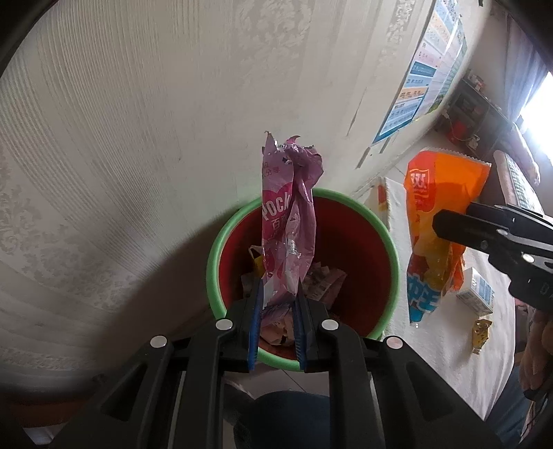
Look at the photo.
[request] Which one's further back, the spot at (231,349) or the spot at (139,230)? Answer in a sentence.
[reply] It's the spot at (139,230).
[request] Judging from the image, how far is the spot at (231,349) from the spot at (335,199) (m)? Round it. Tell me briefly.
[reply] approx 0.27 meters
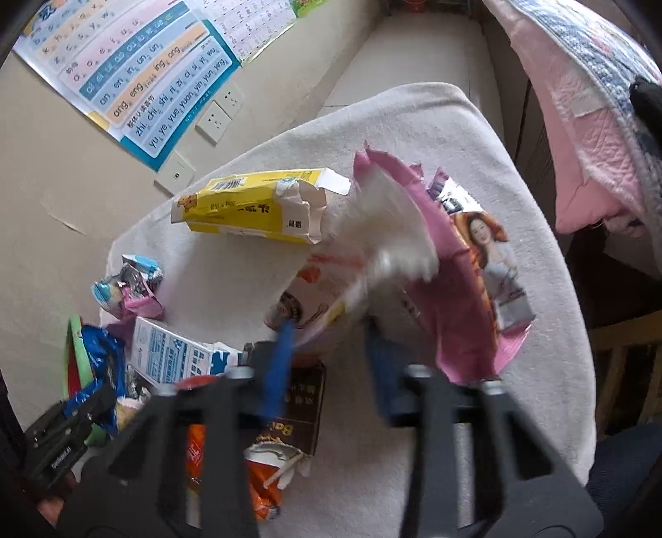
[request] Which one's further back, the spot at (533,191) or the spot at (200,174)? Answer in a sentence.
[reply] It's the spot at (200,174).
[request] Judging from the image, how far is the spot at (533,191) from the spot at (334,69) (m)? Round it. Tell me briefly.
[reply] approx 1.01 meters
